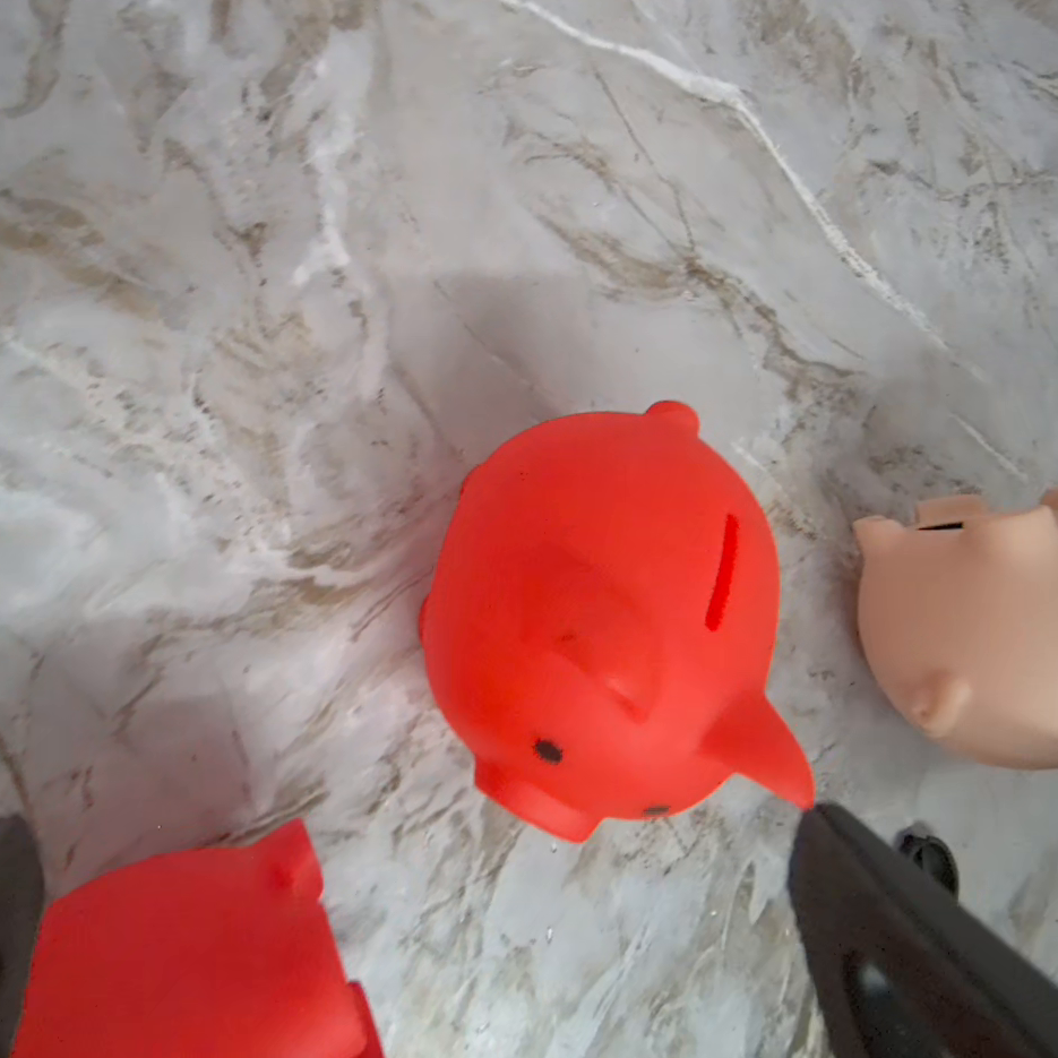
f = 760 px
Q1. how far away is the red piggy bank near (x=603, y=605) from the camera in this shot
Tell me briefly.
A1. The red piggy bank near (x=603, y=605) has a depth from the camera of 19.2 cm.

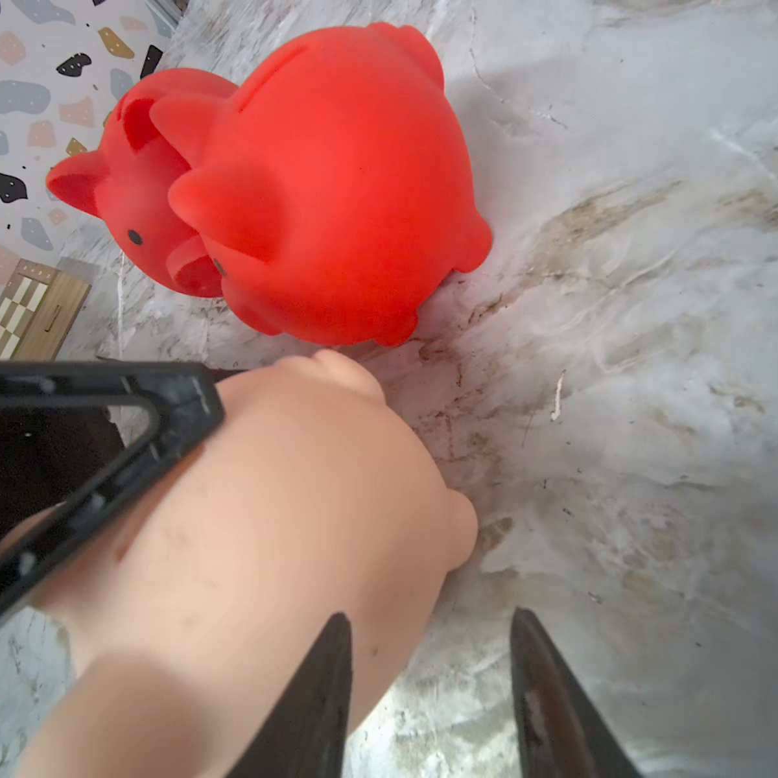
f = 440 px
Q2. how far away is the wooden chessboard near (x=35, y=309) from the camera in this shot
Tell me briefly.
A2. The wooden chessboard near (x=35, y=309) has a depth from the camera of 40.3 cm.

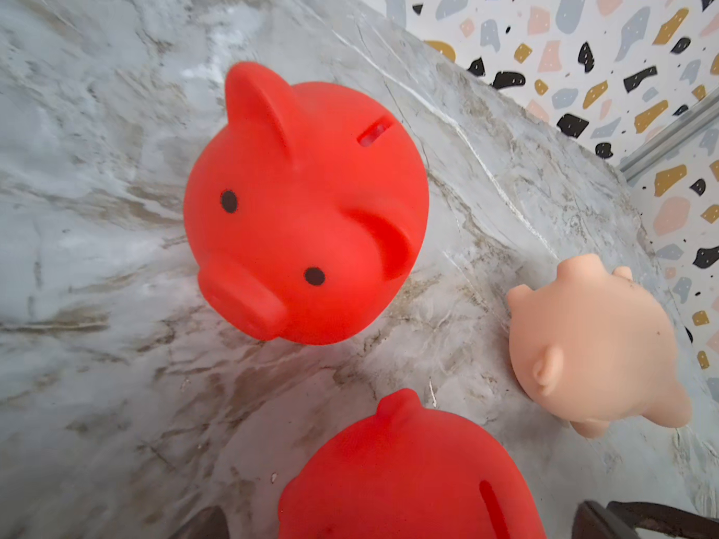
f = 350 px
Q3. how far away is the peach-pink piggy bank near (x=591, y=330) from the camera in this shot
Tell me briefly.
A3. The peach-pink piggy bank near (x=591, y=330) has a depth from the camera of 22.1 cm.

